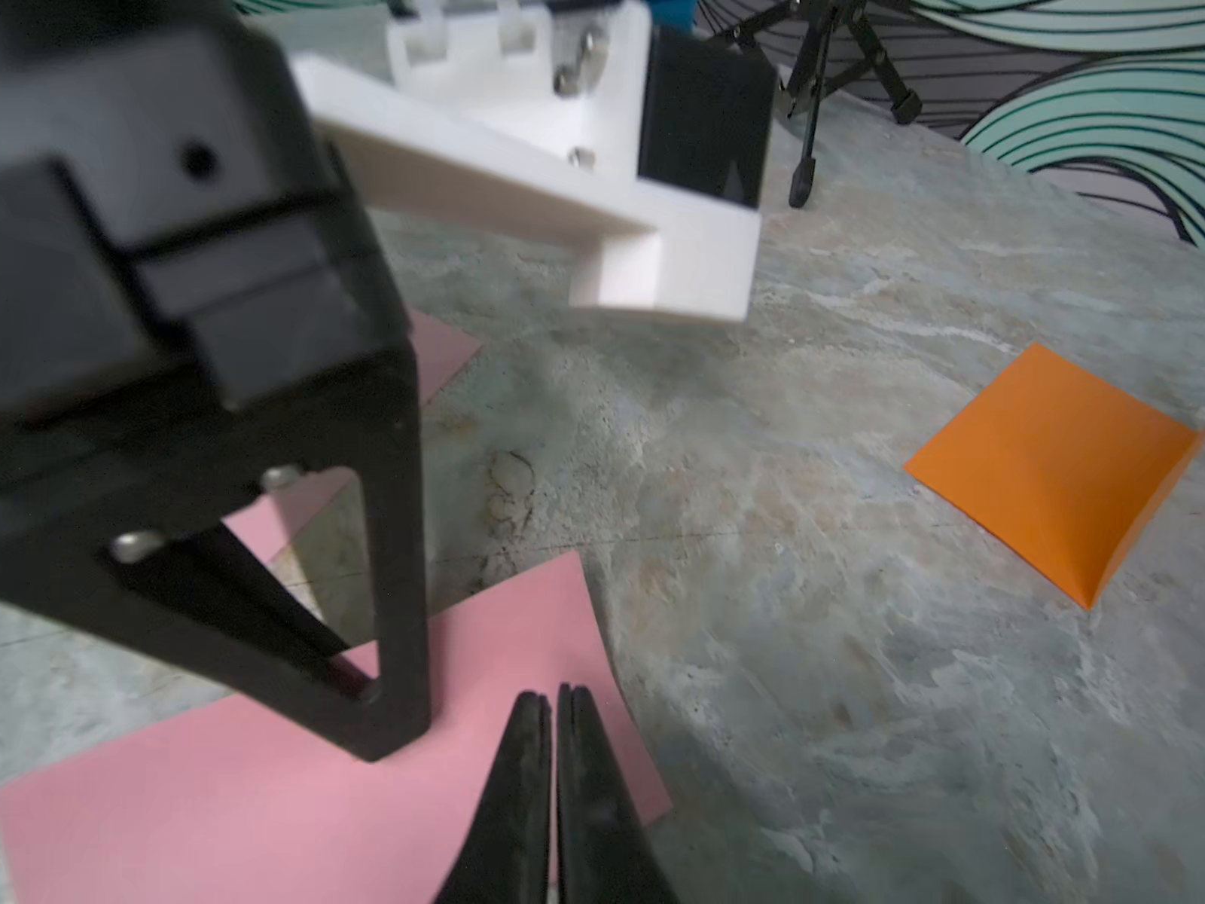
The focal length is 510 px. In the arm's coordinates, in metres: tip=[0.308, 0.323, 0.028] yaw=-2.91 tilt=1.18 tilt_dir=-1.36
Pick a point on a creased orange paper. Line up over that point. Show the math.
Creased orange paper: pixel (1053, 469)
Where the gripper would land: (540, 765)
Gap right in the picture ~ 0.180 m
Gap up in the picture ~ 0.089 m
Picture right, in the arm's axes = (cos(yaw), sin(yaw)) = (cos(-2.91), sin(-2.91)) = (-0.973, -0.230)
Picture up, in the arm's axes = (-sin(yaw), cos(yaw)) = (0.230, -0.973)
Move = gap right * picture right + gap up * picture up = 0.180 * (-0.973, -0.230) + 0.089 * (0.230, -0.973) = (-0.155, -0.128) m
Target = tip + move = (0.308, 0.323) + (-0.155, -0.128) = (0.153, 0.195) m
Distance to move = sqrt((-0.155)**2 + (-0.128)**2) = 0.201 m
Lined up already (within 0.02 m)? 0.201 >= 0.02, so no
